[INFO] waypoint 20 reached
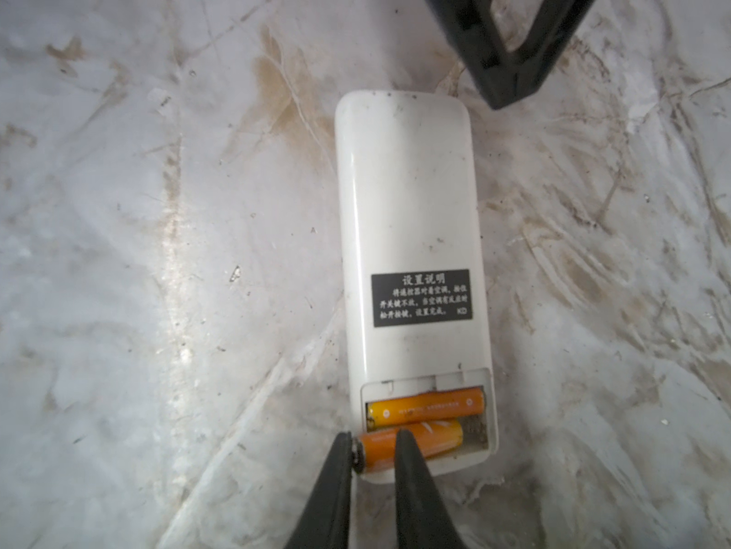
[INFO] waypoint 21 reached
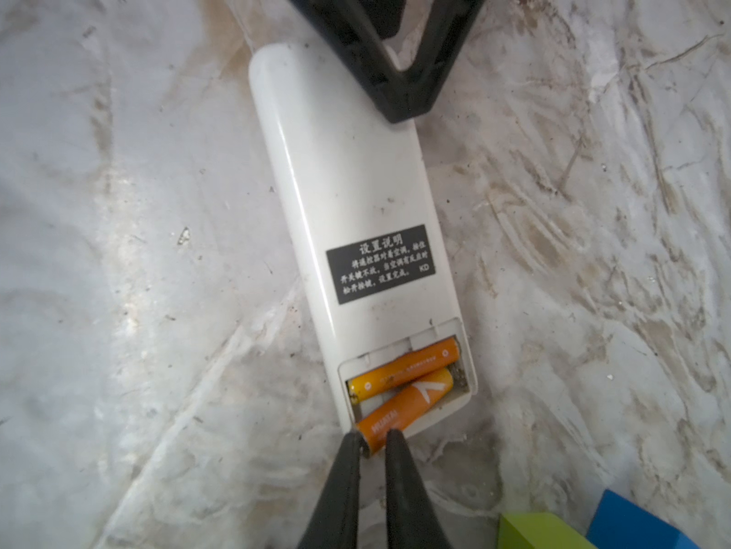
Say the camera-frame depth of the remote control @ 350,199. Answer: about 10.3 cm
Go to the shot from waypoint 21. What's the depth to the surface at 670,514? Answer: about 16.0 cm
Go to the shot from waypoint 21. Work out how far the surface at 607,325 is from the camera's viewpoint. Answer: about 15.6 cm
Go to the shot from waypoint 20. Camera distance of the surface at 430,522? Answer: about 6.1 cm
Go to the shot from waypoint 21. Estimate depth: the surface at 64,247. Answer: about 9.8 cm
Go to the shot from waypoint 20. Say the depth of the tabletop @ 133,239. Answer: about 11.3 cm
